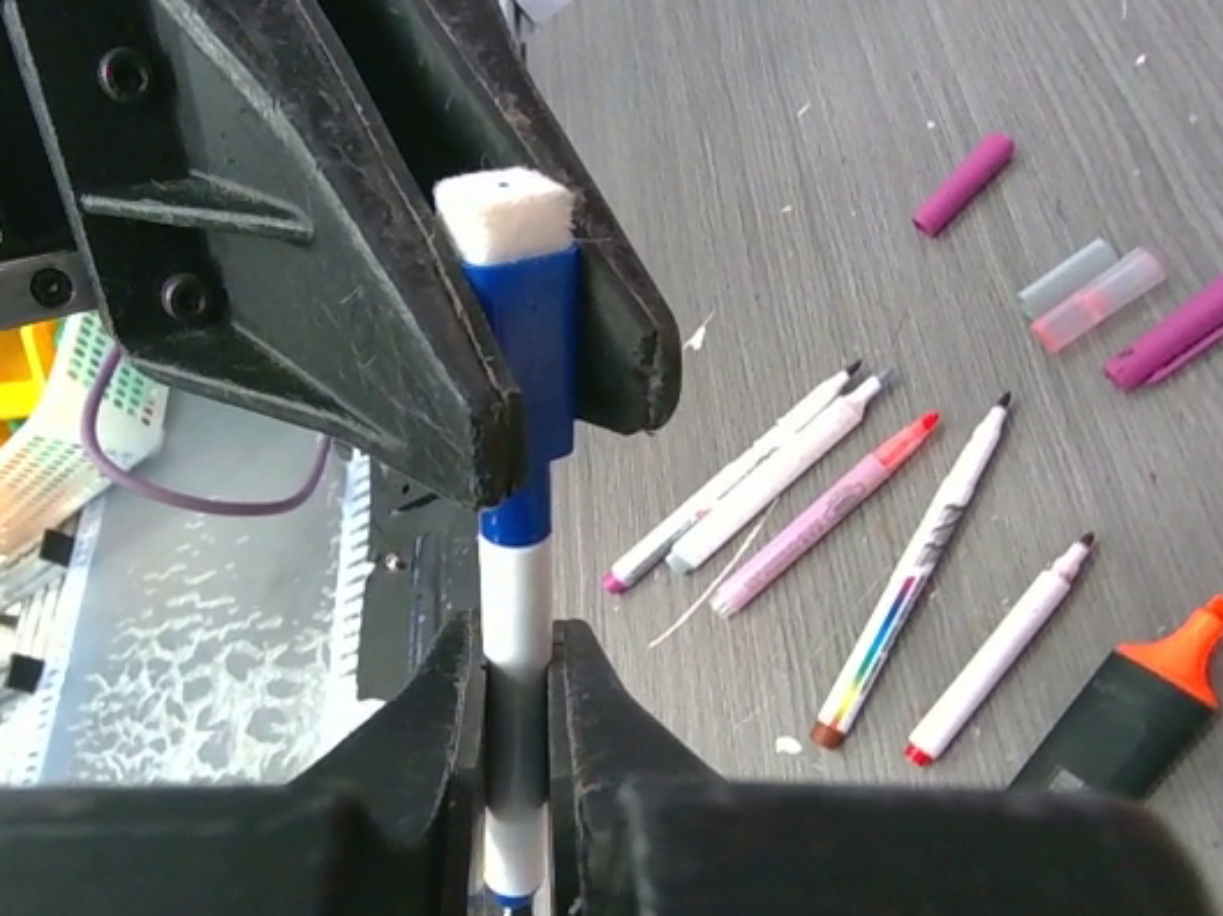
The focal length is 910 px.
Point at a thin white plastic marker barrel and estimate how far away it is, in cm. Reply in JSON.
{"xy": [840, 417], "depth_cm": 34.0}
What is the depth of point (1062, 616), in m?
0.273
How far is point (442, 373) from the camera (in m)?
0.088
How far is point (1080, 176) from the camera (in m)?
0.320
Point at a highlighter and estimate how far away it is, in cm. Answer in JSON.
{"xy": [1150, 702], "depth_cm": 23.8}
